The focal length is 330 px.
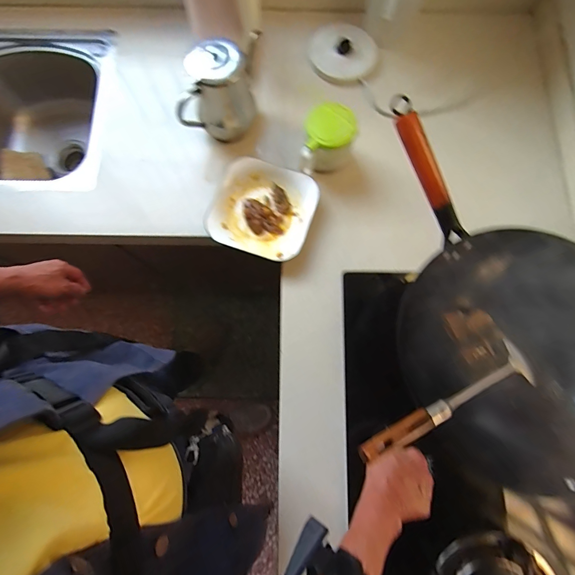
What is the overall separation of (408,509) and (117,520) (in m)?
0.369

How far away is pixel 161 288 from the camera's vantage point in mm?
1401

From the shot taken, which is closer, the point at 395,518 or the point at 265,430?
the point at 395,518

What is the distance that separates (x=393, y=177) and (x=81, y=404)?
0.655m

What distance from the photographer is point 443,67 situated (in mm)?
729

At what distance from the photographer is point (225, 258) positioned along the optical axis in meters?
1.317

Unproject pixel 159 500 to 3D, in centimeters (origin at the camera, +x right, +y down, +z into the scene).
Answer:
(-12.1, 20.0, 31.0)

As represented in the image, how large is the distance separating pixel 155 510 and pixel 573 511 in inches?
33.15

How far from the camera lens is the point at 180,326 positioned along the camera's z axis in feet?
4.651

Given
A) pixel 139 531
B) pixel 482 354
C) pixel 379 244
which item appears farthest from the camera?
pixel 379 244

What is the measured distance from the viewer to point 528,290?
47.8 cm

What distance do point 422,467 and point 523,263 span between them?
1.077 ft

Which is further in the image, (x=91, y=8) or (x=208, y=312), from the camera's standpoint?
(x=208, y=312)

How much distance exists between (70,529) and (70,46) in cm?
99.7

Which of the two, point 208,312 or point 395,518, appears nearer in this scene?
point 395,518

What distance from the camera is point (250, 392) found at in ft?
4.399

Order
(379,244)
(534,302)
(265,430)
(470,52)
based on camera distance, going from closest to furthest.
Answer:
1. (534,302)
2. (379,244)
3. (470,52)
4. (265,430)

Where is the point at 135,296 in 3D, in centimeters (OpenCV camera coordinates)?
(-64.7, 3.9, 140.4)

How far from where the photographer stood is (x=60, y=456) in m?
0.249

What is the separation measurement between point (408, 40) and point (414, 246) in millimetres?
468

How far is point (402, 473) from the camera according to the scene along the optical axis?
1.494 feet

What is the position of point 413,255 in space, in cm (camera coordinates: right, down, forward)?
(24.7, -6.3, 64.4)

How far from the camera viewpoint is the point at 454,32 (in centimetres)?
75.1
